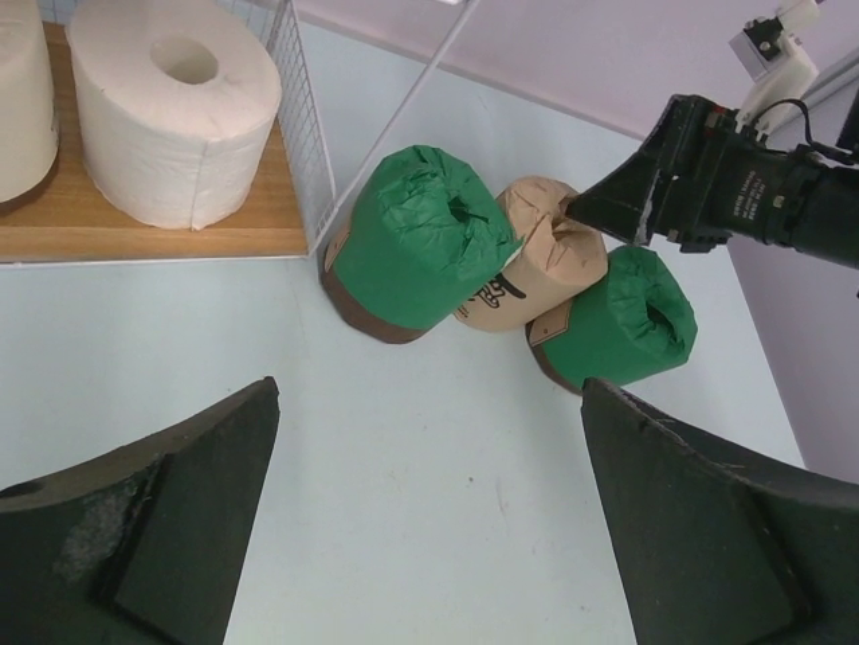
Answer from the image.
Query: Should a rope on the green roll at pixel <624, 332> be pulled leftwards to centre it in the frame?
Result: yes
Query: Is it false that the tan roll at pixel <561, 261> sits right of the photo's centre?
Result: no
